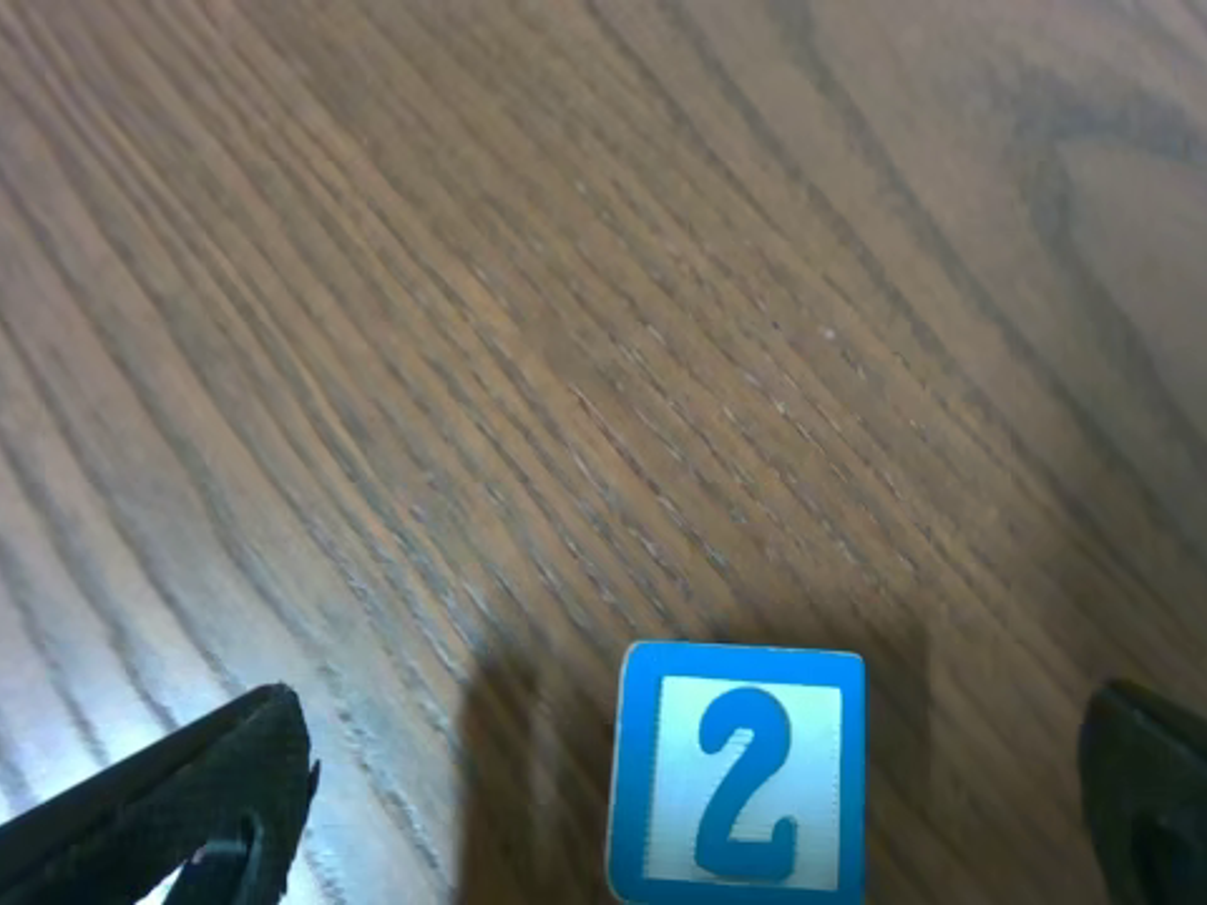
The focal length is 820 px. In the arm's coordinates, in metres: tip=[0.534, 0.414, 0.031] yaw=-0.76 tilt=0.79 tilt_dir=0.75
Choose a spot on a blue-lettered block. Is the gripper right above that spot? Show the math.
Blue-lettered block: pixel (743, 717)
Spot straight below the gripper: (679, 748)
Offset right in the image ≈ 0.008 m
Offset up in the image ≈ 0.003 m
Image right, in the arm's axes = (cos(yaw), sin(yaw)) = (cos(-0.76), sin(-0.76)) = (0.725, -0.689)
Image up, in the arm's axes = (-sin(yaw), cos(yaw)) = (0.689, 0.725)
Move = offset right * image right + offset up * image up = 0.008 * (0.725, -0.689) + 0.003 * (0.689, 0.725) = (0.008, -0.003) m
Target = tip + move = (0.534, 0.414) + (0.008, -0.003) = (0.542, 0.411) m
Length of the move = sqrt(0.008^2 + (-0.003)^2) = 0.009 m
Lined up (within 0.02 m)? 0.009 < 0.02, so yes
